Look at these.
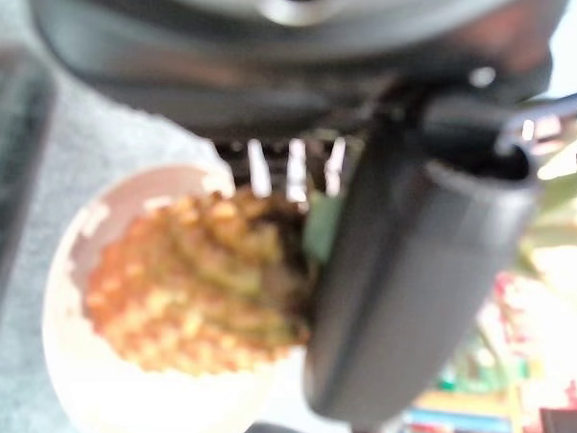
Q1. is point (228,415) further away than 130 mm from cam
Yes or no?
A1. Yes.

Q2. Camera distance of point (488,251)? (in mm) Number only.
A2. 49

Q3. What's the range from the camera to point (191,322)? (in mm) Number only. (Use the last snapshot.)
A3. 92

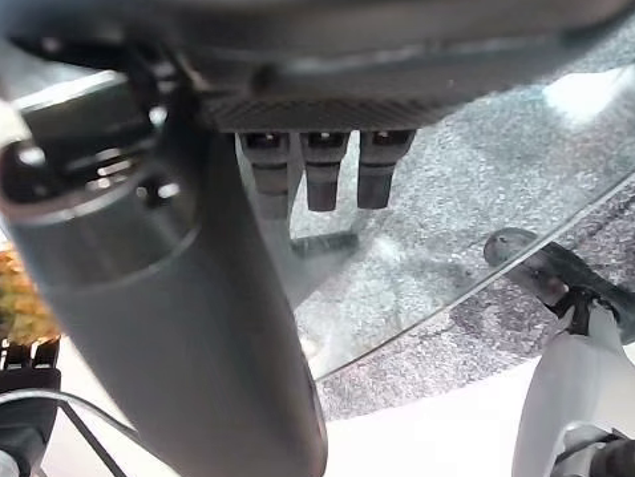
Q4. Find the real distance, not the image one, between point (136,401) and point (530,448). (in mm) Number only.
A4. 295

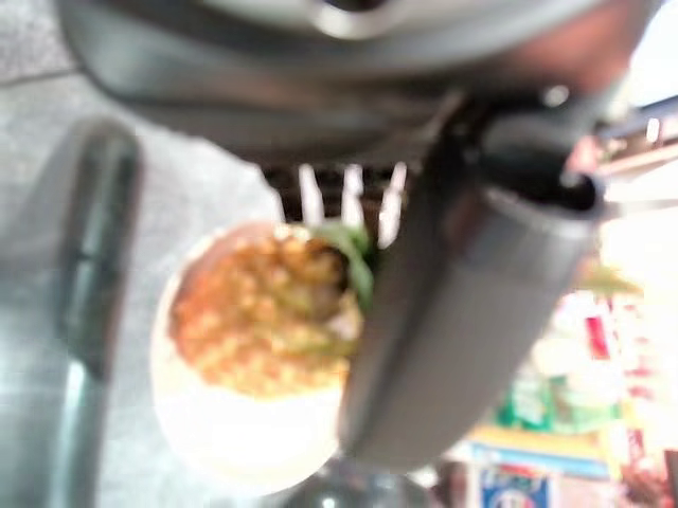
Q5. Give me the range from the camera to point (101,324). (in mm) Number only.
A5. 173

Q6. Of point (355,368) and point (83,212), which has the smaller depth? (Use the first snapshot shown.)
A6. point (355,368)

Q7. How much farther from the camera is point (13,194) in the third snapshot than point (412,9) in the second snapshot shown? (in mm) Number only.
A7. 105

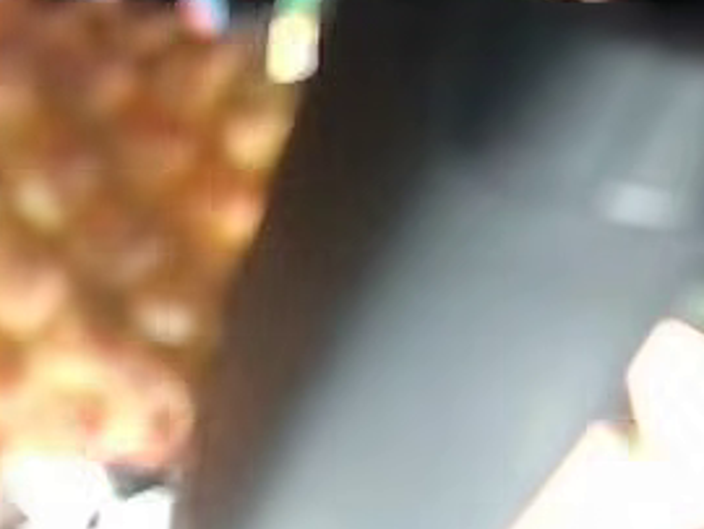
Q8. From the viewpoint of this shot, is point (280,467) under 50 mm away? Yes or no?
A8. No.

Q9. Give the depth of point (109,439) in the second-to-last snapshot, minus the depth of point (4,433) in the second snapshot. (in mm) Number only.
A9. -73

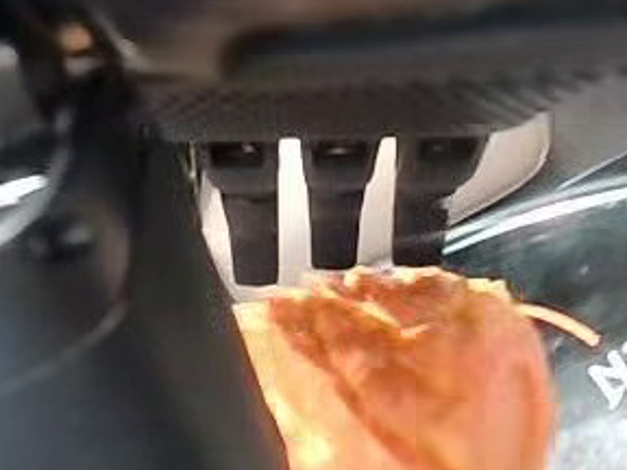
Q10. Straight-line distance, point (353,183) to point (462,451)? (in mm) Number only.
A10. 53

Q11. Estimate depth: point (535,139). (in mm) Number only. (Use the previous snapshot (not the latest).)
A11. 56

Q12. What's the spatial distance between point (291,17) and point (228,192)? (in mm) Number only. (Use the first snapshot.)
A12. 73

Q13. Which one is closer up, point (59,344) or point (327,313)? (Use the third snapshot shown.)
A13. point (327,313)

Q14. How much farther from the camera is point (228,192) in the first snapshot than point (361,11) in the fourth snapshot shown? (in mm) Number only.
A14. 43

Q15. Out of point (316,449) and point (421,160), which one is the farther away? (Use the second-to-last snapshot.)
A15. point (316,449)

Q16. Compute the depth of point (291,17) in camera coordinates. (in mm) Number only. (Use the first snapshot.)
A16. 39

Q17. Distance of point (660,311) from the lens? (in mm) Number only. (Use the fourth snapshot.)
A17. 70

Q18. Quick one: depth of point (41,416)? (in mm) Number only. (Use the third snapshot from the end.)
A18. 147

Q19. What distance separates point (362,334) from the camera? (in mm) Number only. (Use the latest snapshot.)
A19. 122

